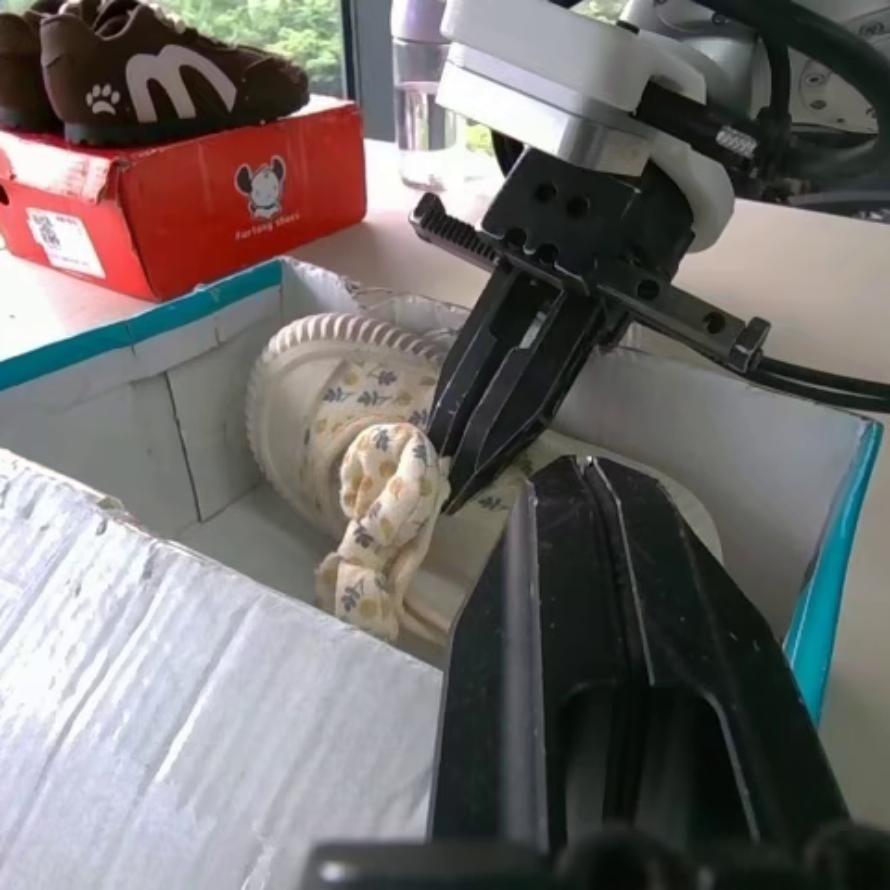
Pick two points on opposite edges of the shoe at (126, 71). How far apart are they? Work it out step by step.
Real size: about 12.4 cm
Endpoints: (45, 81), (275, 55)
Size in pixels = sqrt((275 - 45)^2 + (81 - 55)^2) = 231 px
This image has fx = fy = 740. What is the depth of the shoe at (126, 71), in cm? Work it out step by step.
Depth = focal length * real size / size in pixels = 740 * 12.4 / 231 = 39.7 cm
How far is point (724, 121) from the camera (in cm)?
15.6
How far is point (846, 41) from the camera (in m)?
0.16
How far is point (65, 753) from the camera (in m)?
0.12
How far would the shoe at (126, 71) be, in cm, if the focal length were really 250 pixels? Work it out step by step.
Depth = focal length * real size / size in pixels = 250 * 12.4 / 231 = 13.4 cm
